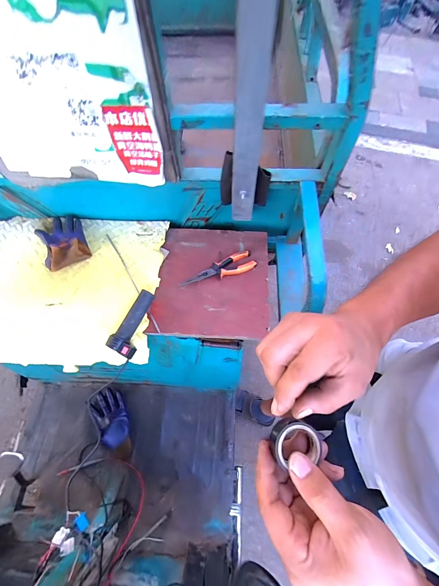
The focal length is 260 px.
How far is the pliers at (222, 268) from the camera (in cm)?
64.7
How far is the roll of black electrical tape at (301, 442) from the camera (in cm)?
24.1
